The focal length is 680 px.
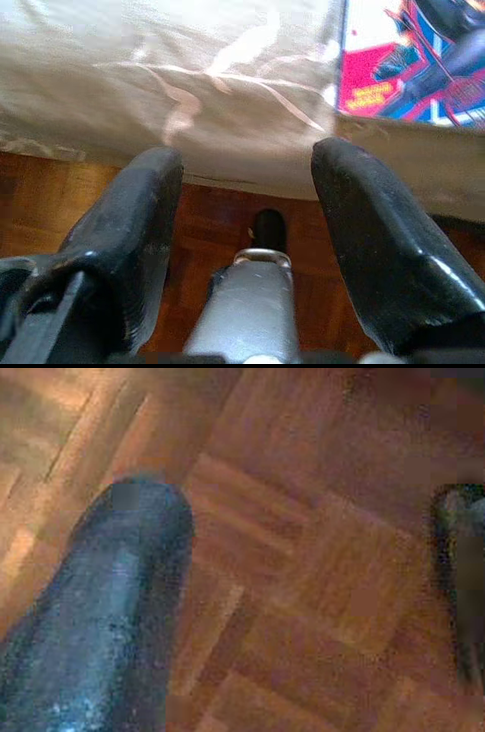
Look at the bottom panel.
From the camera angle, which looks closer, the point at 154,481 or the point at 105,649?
the point at 105,649

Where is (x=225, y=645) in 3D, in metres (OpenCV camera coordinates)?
(-0.017, 0.095, 0.686)

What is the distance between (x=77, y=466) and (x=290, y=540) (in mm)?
229

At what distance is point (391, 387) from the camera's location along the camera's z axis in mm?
642

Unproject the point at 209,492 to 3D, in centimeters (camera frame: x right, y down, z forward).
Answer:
(-3.4, -5.8, 66.9)

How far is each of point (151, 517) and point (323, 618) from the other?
23.58 inches

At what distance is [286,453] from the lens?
2.159 ft

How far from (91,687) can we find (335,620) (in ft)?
2.057

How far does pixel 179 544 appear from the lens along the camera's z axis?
0.092 metres

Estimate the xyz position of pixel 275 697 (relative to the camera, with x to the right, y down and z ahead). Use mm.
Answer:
(33, 148, 688)

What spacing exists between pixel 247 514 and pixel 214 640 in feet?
0.432

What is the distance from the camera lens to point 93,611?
6.6 centimetres

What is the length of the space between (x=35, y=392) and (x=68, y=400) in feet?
0.115

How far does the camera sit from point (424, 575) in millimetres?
662

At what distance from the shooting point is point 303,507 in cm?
66.4

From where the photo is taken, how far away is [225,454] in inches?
26.13

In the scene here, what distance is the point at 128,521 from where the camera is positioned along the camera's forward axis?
0.085 metres

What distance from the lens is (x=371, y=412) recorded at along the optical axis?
646mm

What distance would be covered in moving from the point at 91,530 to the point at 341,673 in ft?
2.052
